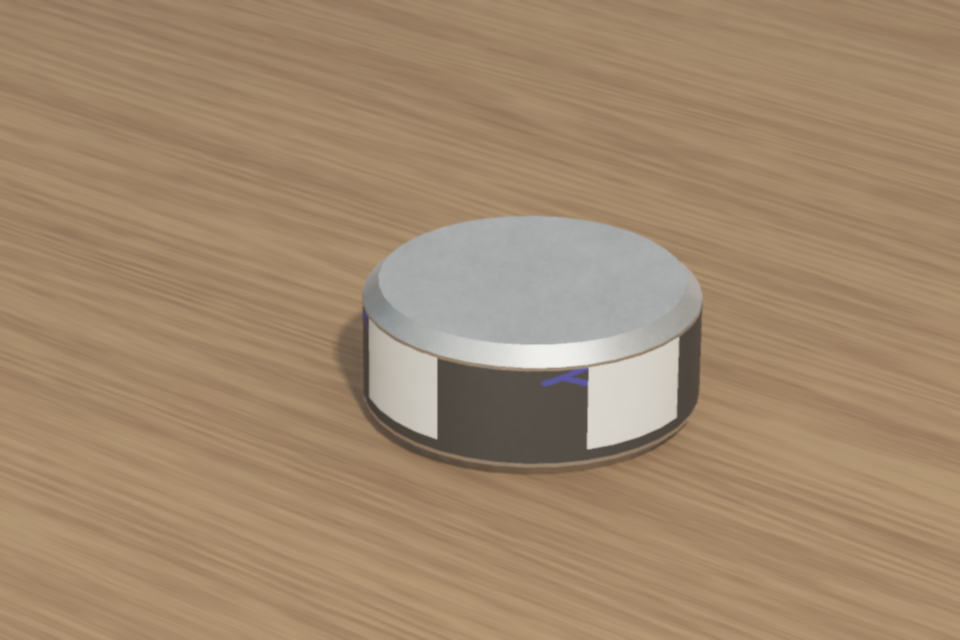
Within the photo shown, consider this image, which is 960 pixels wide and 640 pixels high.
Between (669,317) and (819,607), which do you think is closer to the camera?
(819,607)

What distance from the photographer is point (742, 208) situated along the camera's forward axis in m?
1.021

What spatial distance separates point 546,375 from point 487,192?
0.591 ft

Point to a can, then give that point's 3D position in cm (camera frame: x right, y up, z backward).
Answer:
(531,344), at (1.2, -0.6, -85.9)

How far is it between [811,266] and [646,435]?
0.417ft

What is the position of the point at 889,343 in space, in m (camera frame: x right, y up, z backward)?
(0.108, -0.006, -0.941)

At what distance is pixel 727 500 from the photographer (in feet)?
2.828

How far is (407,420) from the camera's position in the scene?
87.8 cm

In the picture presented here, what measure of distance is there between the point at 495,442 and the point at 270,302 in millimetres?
118

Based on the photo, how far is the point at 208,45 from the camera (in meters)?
1.135

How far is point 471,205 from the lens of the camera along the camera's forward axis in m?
1.022

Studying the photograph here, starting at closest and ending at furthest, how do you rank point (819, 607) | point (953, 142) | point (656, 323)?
point (819, 607) < point (656, 323) < point (953, 142)

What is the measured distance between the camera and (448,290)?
0.887 meters

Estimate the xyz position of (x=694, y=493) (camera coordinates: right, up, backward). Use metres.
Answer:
(0.052, -0.042, -0.865)

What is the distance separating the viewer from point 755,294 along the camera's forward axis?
96.8 centimetres

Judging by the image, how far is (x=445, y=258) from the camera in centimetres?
90.4

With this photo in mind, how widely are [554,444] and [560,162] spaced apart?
20.0 centimetres
